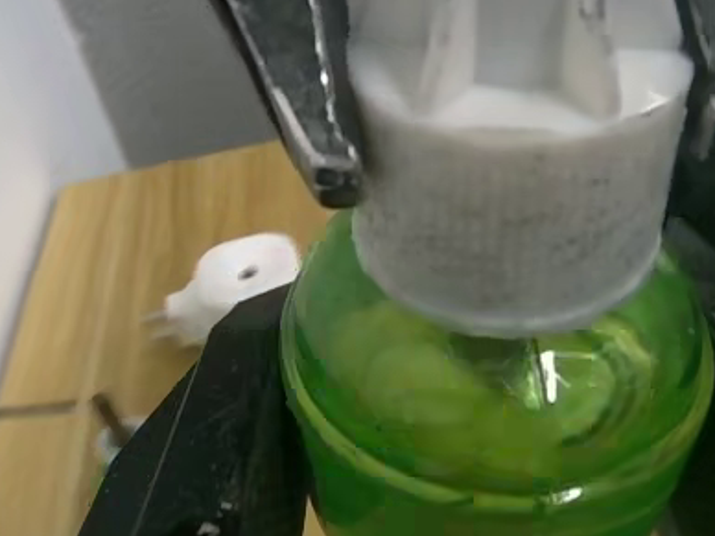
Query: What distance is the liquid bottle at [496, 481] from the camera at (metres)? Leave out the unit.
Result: 0.060
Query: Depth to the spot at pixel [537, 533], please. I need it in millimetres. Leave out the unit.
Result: 62
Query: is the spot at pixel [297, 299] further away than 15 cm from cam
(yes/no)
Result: no
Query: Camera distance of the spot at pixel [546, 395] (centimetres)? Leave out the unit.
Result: 5.9
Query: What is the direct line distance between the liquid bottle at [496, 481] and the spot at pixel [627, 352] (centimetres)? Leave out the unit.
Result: 1.5
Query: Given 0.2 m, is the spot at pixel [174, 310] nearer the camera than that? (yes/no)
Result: no
